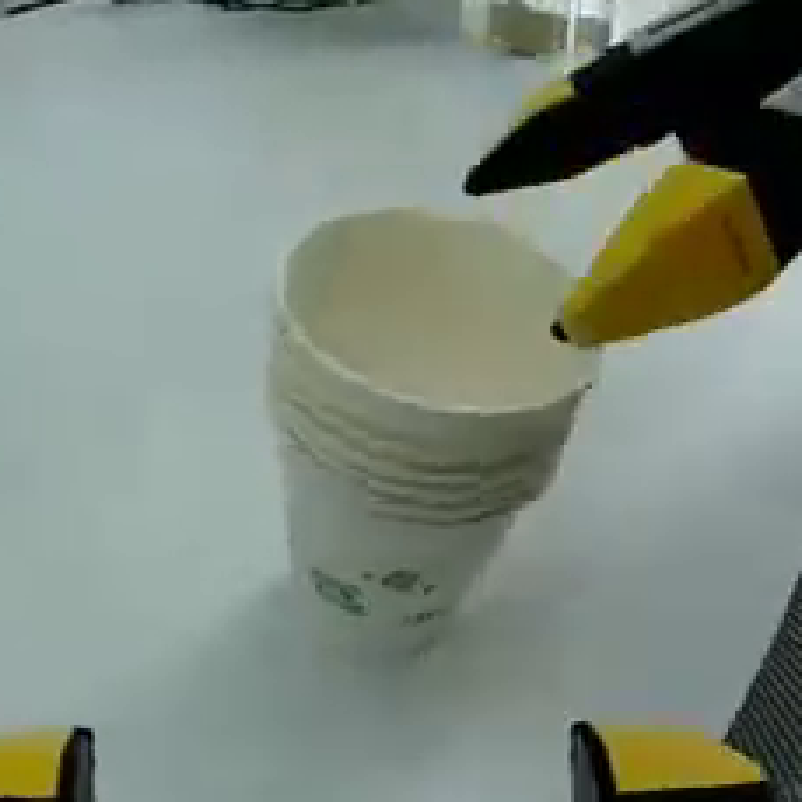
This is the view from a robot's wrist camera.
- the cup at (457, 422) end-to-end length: 123 millimeters
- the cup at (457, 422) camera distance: 145 millimeters
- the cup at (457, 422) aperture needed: 65 millimeters
